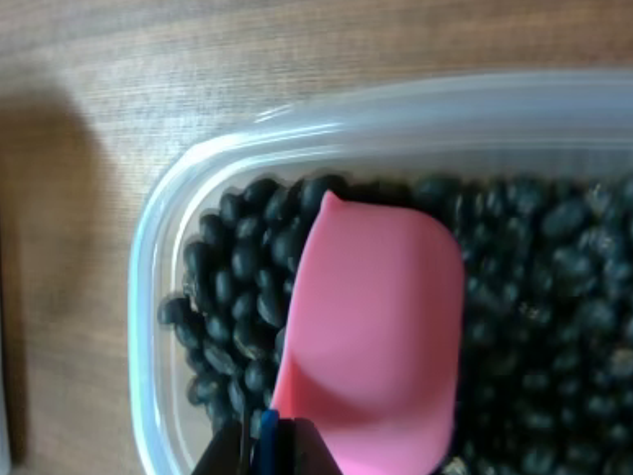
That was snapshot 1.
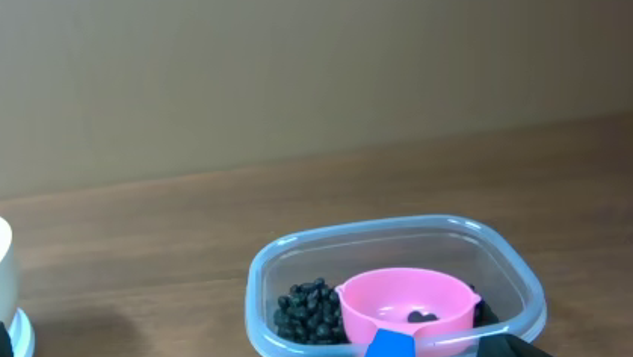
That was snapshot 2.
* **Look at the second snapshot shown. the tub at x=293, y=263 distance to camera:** 33 cm
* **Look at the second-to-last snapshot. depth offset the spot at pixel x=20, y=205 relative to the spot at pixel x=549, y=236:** 14 cm
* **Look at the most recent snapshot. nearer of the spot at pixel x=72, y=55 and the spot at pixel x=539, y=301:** The spot at pixel x=539, y=301
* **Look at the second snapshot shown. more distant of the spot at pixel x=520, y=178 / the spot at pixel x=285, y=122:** The spot at pixel x=285, y=122
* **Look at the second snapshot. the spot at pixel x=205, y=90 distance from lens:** 59 cm
